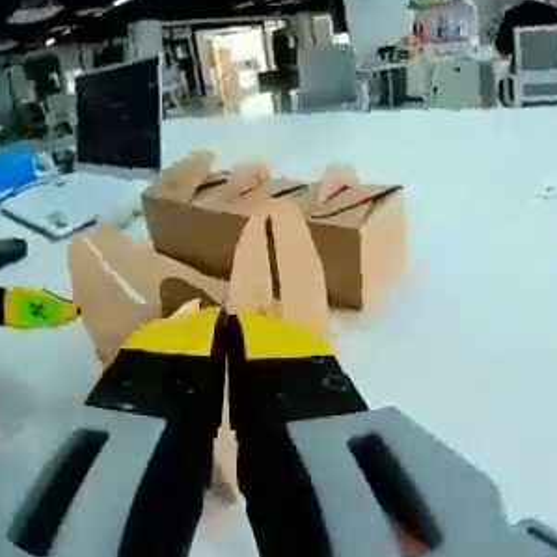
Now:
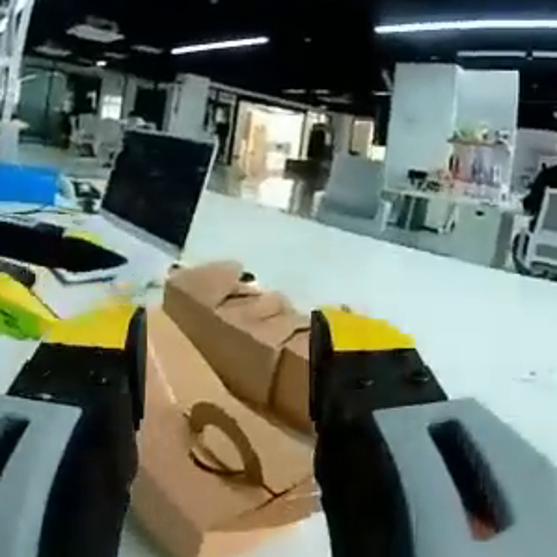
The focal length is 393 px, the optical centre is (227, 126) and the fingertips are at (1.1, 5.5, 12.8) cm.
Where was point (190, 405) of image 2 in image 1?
[157, 289]
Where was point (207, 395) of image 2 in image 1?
[171, 272]
